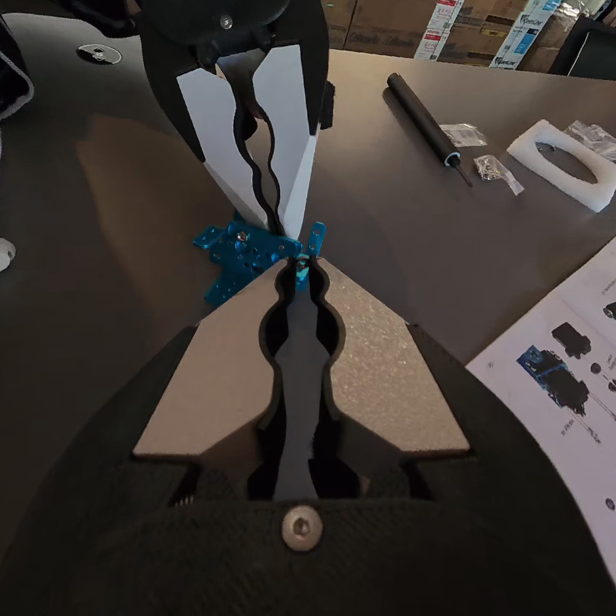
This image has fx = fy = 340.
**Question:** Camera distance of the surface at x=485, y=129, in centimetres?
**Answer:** 40.4

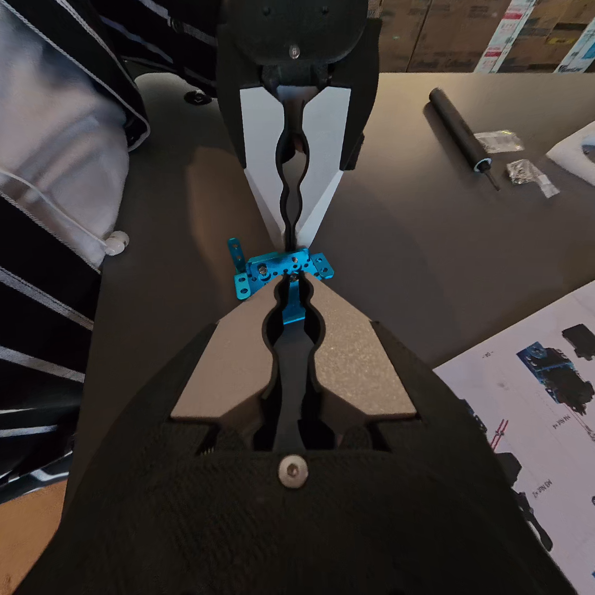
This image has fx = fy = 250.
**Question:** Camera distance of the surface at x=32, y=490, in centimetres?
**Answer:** 22.9

